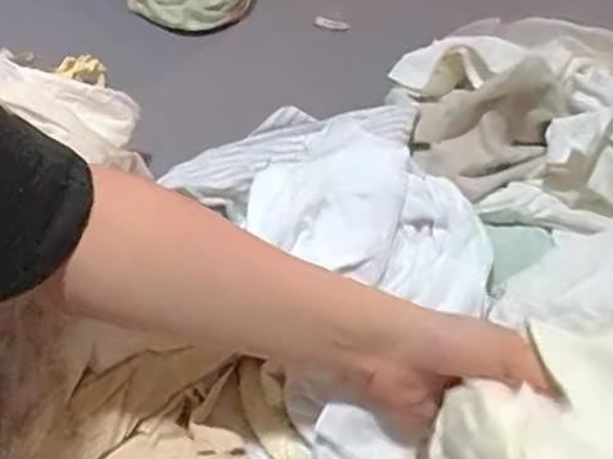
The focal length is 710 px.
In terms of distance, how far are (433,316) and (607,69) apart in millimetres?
314

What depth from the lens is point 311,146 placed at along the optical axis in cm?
58.3

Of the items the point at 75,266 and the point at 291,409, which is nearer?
the point at 75,266

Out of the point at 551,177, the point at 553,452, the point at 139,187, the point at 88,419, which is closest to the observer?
the point at 553,452

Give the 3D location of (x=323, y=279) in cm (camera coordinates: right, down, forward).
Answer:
(1.0, 3.0, 44.5)

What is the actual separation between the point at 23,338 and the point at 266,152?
23.8 cm

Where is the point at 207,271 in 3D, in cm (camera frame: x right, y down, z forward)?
(-6.2, 2.6, 43.5)

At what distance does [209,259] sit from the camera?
1.424 feet

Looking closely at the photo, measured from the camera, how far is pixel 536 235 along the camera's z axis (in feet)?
1.828

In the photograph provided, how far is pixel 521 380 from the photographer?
0.423 m

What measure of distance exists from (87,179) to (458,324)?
0.775ft

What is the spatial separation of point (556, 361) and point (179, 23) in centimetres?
68.8

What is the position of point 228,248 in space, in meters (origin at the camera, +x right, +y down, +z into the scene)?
(-0.048, 0.011, 0.435)

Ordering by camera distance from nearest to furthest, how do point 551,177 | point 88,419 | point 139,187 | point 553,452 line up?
point 553,452 < point 139,187 < point 88,419 < point 551,177

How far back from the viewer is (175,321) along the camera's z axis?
0.444 m

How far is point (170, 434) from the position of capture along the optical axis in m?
0.504

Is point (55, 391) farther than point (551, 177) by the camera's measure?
No

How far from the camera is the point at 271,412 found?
532 millimetres

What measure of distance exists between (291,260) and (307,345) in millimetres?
54

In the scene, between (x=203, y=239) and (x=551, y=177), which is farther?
(x=551, y=177)

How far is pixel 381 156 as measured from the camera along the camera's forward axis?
21.30 inches

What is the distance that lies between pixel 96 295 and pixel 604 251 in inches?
14.10

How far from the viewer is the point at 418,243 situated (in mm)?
517
